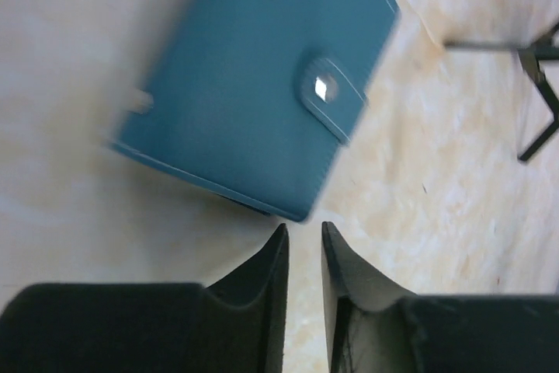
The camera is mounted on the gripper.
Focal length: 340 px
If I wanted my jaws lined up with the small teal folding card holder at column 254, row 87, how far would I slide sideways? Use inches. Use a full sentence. For the fingers to line up with the small teal folding card holder at column 254, row 87, the hand should shift 0.7 inches to the left.
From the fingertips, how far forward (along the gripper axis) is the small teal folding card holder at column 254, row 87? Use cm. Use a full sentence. Along the gripper's pointing direction, the small teal folding card holder at column 254, row 87 lies ahead of the fingertips by 1.3 centimetres.
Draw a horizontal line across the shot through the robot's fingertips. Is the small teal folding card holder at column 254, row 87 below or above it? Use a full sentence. The small teal folding card holder at column 254, row 87 appears above the robot's fingertips in the shot.
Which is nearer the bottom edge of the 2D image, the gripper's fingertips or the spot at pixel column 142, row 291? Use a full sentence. The spot at pixel column 142, row 291 is nearer the bottom of the 2D image than the gripper's fingertips.
